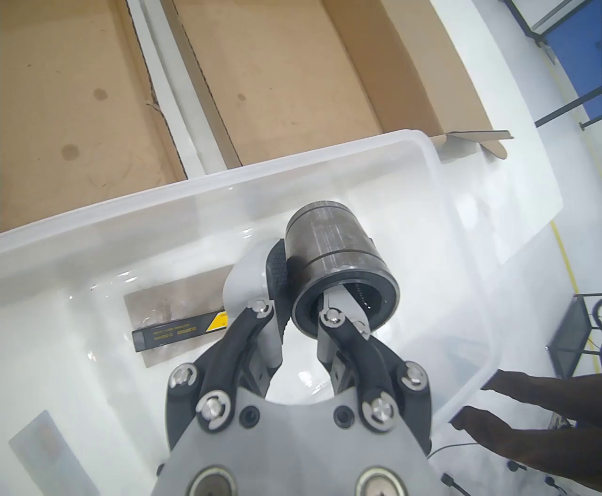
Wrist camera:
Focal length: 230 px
- I need to know: is the spot at pixel [508, 218] nearer the camera than the spot at pixel [532, 324] is?
- Yes
- What distance is the spot at pixel [174, 223] from the camera at, in cm? Roughly is fine.
- Roughly 14 cm
- How much distance separates the camera from the spot at pixel [261, 234], in cm? Roughly is fine.
- Roughly 21 cm
- What distance separates the spot at pixel [63, 413] from the camera, in cm? Roughly is fine.
- Roughly 15 cm
